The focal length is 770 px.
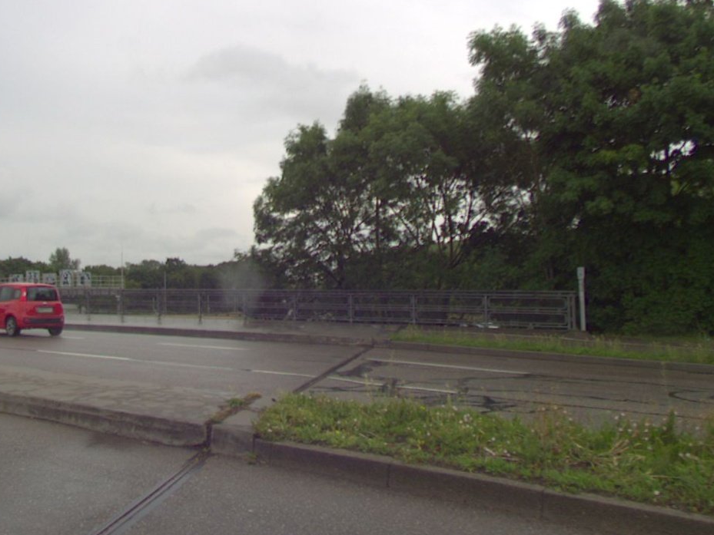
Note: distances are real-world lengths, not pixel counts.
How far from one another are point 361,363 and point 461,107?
10.4 meters

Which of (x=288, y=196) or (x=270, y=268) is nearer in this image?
(x=288, y=196)

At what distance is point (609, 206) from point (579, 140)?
2.18 metres

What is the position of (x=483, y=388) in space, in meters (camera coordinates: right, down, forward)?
(1.71, 1.65, 11.27)

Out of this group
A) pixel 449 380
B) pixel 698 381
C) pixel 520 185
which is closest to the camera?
pixel 449 380

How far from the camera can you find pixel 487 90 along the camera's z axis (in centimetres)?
2151

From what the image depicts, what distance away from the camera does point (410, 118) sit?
892 inches

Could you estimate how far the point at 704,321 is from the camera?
20921 millimetres

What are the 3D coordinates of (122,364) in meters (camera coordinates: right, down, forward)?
(-4.20, 1.72, 13.35)

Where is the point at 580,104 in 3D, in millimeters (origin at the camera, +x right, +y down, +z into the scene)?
(5217, -3811, 19472)

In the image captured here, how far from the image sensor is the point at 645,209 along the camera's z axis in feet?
64.9

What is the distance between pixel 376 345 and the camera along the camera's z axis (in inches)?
760

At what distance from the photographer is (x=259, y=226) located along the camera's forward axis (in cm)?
3058

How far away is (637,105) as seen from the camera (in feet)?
61.4

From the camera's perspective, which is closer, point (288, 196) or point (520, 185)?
point (288, 196)

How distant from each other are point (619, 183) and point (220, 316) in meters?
14.3

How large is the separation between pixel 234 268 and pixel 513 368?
15791mm

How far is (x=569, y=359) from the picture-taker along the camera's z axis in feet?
56.1

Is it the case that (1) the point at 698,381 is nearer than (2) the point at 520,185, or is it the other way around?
(1) the point at 698,381

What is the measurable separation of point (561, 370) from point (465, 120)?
357 inches

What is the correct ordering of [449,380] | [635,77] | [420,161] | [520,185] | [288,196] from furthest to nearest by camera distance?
1. [520,185]
2. [288,196]
3. [420,161]
4. [635,77]
5. [449,380]

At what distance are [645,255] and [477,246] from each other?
5990mm

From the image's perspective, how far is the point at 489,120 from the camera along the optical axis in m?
22.0
